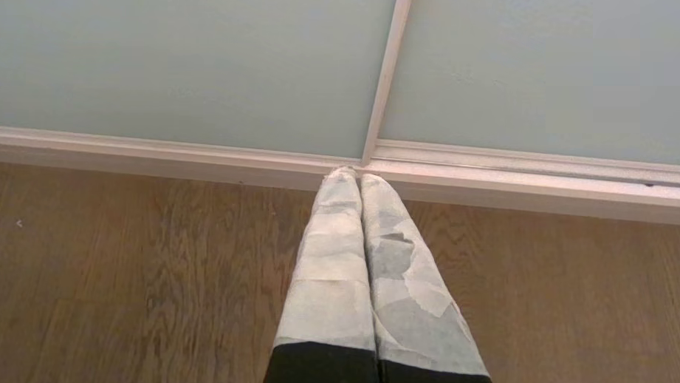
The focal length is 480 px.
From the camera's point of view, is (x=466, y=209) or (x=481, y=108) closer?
(x=481, y=108)

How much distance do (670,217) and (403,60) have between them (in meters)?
0.569

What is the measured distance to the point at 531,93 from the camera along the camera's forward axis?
592 mm

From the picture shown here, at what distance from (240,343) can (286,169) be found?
0.268 meters

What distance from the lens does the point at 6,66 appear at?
1.916 feet

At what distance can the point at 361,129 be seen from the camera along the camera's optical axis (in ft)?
2.163

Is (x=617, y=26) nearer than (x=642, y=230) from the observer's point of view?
Yes

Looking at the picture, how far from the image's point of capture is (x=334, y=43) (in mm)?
528

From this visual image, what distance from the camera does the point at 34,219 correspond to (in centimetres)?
71.5

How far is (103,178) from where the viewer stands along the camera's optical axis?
2.492 feet

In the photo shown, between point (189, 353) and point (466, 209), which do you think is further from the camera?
point (466, 209)

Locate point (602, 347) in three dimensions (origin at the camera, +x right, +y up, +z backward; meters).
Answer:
(0.384, -0.229, -0.709)

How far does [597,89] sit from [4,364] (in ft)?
2.775

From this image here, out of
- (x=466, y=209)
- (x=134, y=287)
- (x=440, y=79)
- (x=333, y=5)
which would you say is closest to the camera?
(x=333, y=5)

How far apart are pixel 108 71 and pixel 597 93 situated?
23.62 inches

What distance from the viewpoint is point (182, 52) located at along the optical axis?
551mm

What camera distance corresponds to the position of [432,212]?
780mm

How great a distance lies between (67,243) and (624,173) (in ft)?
2.831

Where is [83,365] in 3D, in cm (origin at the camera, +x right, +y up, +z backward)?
(-35.4, -23.9, -62.2)

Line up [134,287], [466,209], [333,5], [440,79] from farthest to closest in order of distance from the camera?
[466,209], [134,287], [440,79], [333,5]

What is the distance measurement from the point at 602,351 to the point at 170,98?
0.713 m

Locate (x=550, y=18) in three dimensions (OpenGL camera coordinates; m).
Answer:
(0.210, 0.173, -0.495)

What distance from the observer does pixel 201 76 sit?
1.920ft
